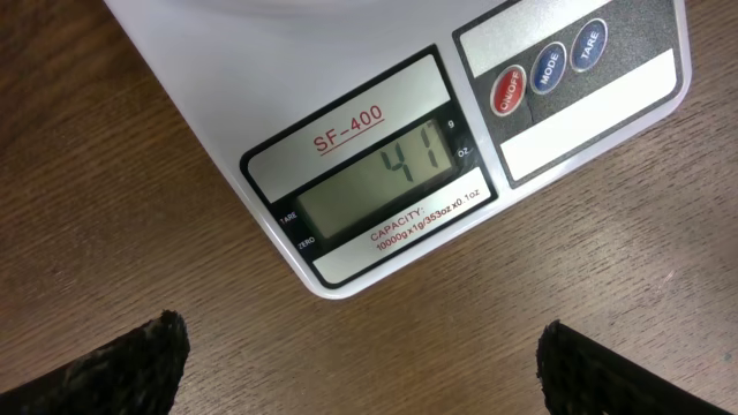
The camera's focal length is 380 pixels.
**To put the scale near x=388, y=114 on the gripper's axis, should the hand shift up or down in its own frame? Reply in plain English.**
For pointing at the scale near x=388, y=114, the required vertical shift in the gripper frame is up.

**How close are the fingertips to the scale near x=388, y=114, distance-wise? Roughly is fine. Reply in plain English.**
The gap is 7 cm.

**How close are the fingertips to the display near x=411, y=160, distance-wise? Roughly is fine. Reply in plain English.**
The gap is 6 cm.

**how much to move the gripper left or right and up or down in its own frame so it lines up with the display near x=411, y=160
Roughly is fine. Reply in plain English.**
It's 1 cm to the right and 3 cm up in the gripper's frame.

